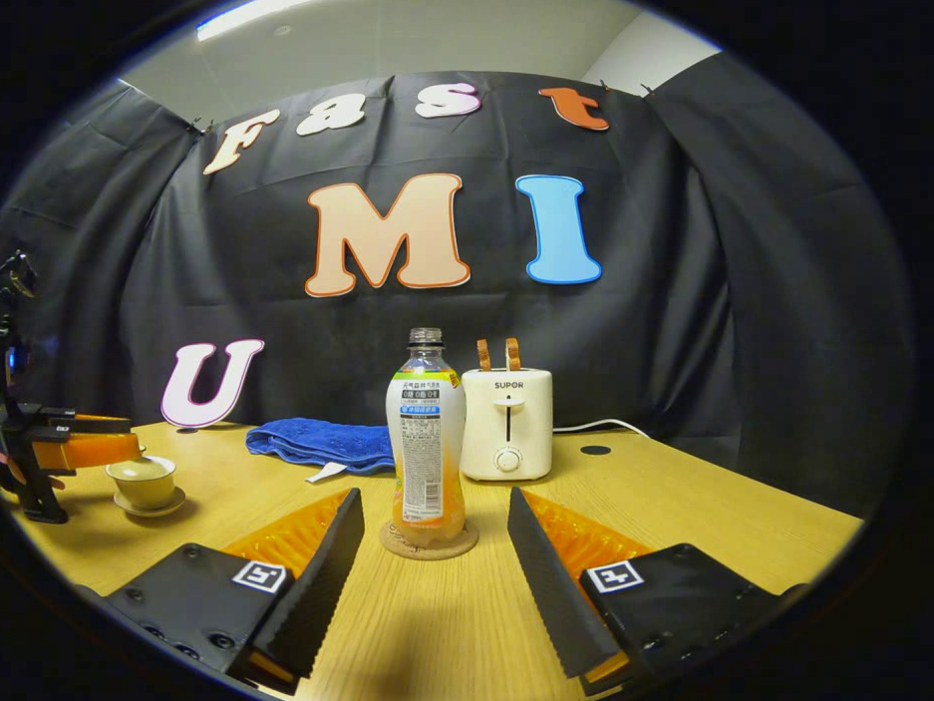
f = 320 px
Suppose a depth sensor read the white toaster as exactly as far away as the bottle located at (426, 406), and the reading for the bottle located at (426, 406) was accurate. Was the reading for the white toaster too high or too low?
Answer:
too low
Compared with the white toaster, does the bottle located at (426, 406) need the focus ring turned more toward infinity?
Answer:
no
